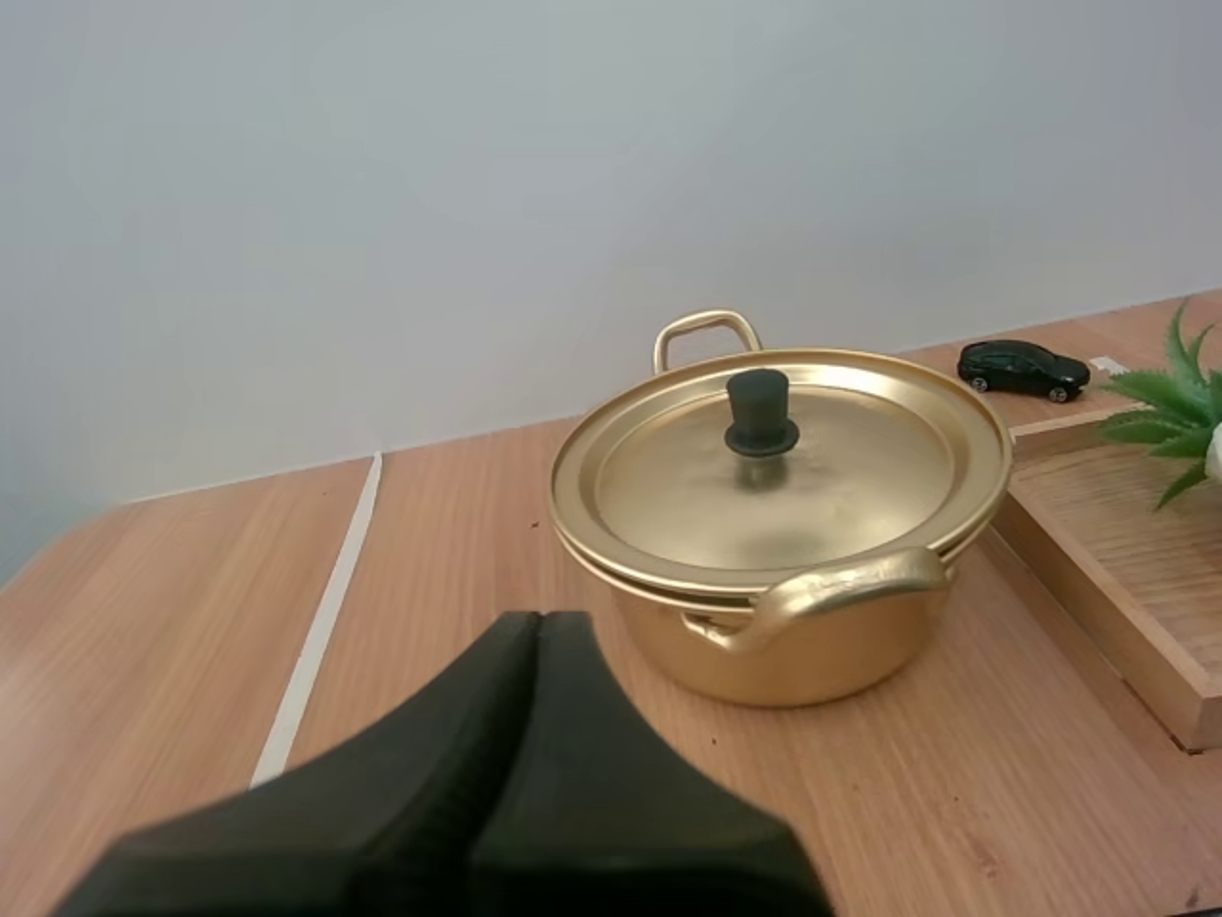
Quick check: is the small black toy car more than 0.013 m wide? Yes
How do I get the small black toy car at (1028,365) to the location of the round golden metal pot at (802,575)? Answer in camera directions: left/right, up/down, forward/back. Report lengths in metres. 0.180 m left / 0.082 m down / 0.219 m back
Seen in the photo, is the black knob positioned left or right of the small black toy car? Left
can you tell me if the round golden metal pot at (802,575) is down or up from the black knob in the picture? Down
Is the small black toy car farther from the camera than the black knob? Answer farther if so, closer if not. Farther
